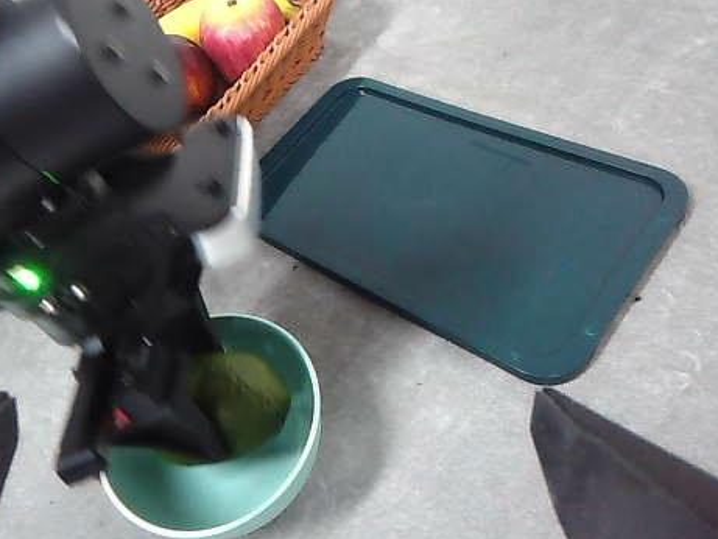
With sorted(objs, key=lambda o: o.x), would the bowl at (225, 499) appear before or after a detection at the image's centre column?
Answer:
Before
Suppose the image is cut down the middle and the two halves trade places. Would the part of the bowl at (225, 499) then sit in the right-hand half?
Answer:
Yes
